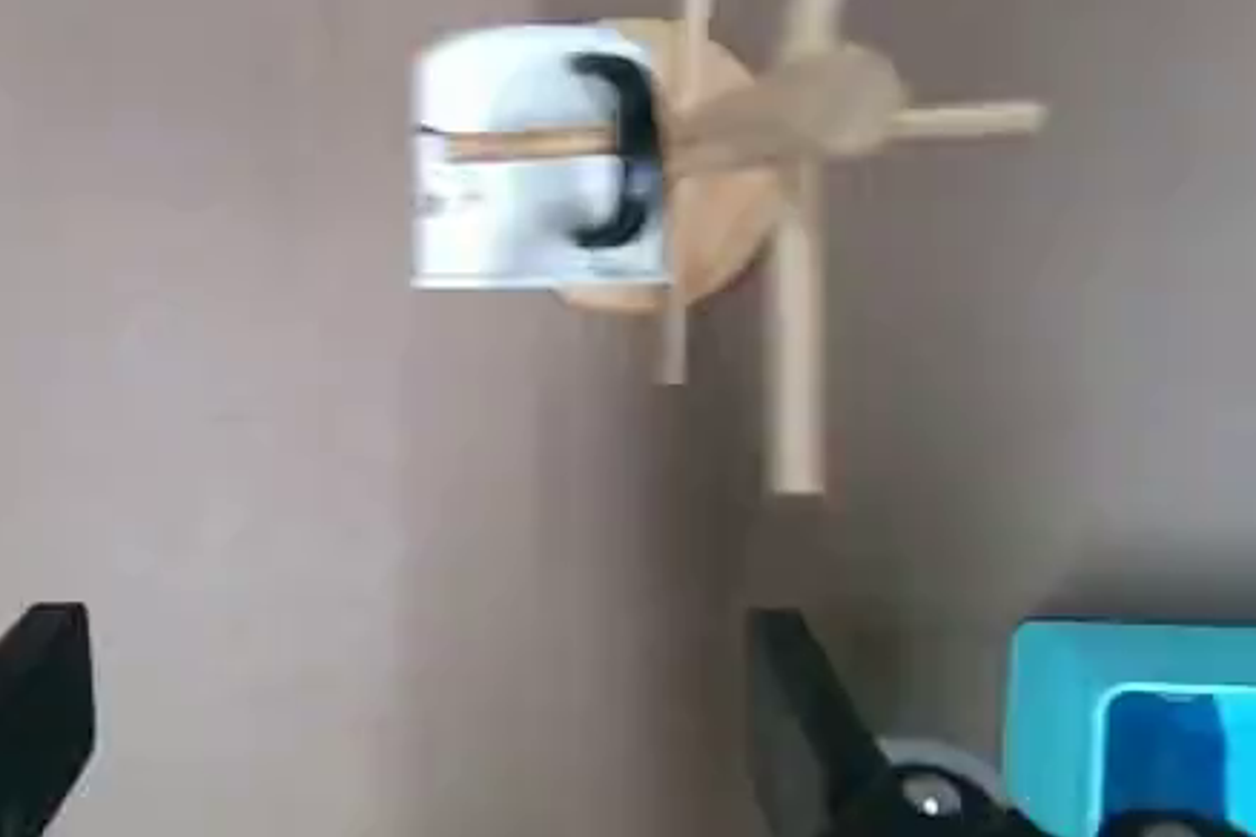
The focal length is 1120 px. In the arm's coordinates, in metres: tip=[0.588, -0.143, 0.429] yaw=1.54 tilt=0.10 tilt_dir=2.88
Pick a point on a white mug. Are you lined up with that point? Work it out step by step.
White mug: at (497, 230)
Where the gripper would land: (462, 339)
Gap right in the image ≈ 0.013 m
Gap up in the image ≈ 0.055 m
Image right, in the arm's axes = (cos(yaw), sin(yaw)) = (cos(1.54), sin(1.54)) = (0.031, 1.000)
Image up, in the arm's axes = (-sin(yaw), cos(yaw)) = (-1.000, 0.031)
Move = gap right × image right + gap up × image up = 0.013 × (0.031, 1.000) + 0.055 × (-1.000, 0.031) = (-0.055, 0.015) m
New position = tip + move = (0.588, -0.143) + (-0.055, 0.015) = (0.533, -0.128) m
Distance to move = √((-0.055)² + 0.015²) = 0.057 m
Lined up (within 0.02 m)? 0.057 ≥ 0.02, so no
